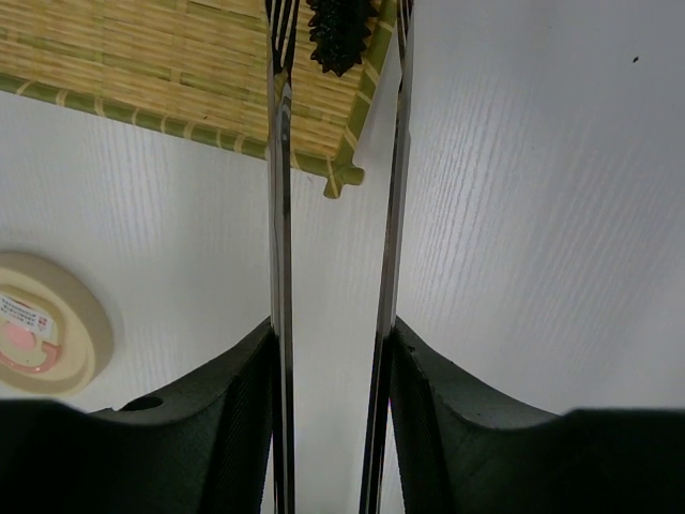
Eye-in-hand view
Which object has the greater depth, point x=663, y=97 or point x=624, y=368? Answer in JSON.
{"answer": "point x=624, y=368"}
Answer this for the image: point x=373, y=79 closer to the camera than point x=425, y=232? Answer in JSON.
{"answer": true}
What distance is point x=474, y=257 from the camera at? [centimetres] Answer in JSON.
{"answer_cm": 24.9}
